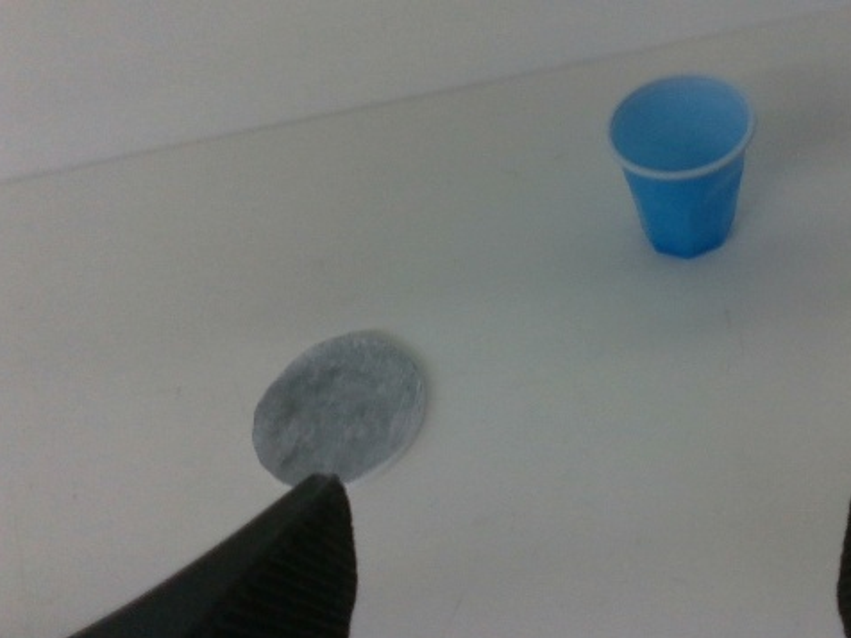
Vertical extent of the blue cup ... 3.0 in
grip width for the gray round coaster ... 3.6 in
